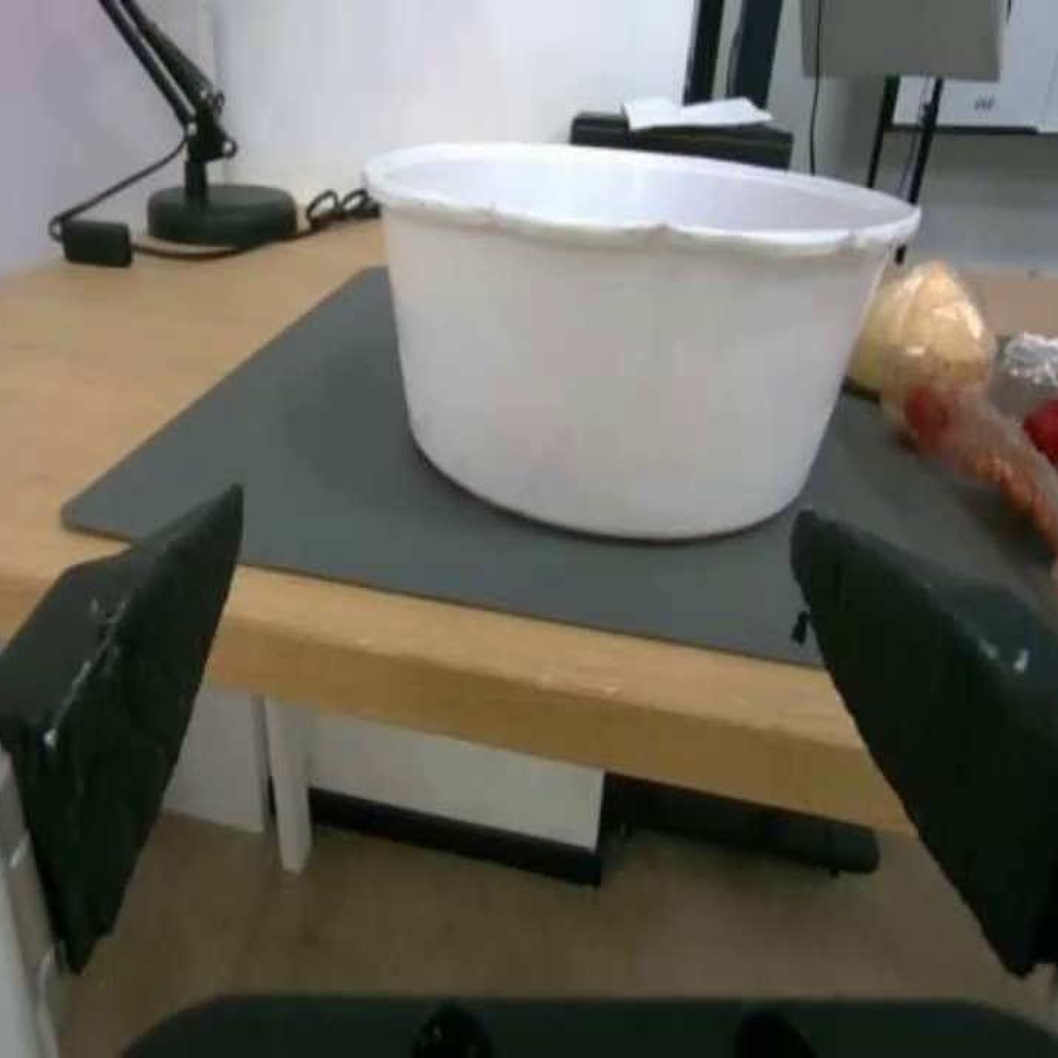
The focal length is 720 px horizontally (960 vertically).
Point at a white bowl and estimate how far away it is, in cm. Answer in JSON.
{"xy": [629, 325], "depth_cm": 24.2}
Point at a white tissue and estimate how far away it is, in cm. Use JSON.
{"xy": [653, 112], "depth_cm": 66.2}
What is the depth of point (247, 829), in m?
1.206
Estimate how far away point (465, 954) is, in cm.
105.3
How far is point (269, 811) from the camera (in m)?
1.210
